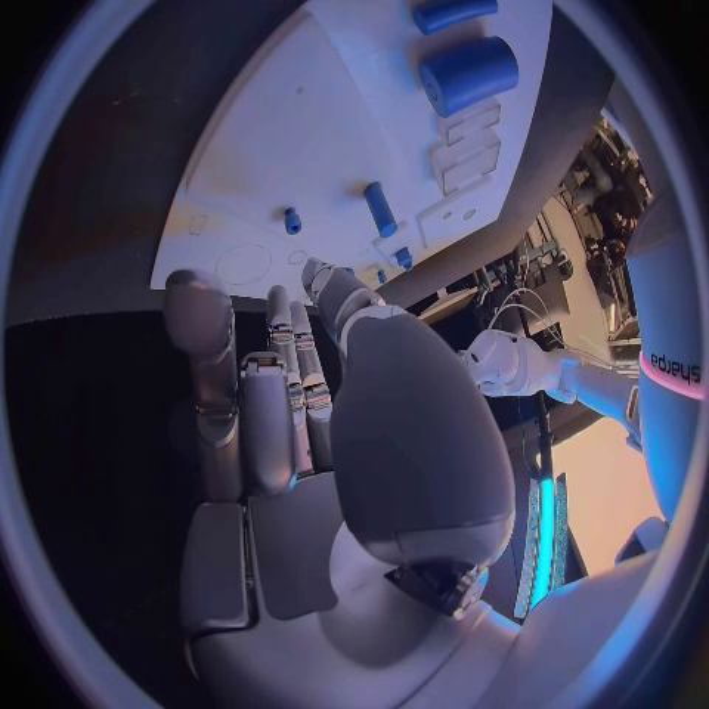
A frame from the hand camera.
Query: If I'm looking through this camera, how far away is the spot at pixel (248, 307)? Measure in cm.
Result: 29.1 centimetres
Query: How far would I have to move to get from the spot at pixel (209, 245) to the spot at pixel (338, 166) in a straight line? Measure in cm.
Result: 12.7 centimetres
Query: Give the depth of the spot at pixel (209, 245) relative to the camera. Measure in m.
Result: 0.143 metres
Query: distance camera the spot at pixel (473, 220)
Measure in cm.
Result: 27.7 centimetres
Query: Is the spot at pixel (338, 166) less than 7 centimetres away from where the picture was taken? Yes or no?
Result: no
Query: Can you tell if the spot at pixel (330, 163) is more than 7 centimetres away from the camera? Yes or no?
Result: yes
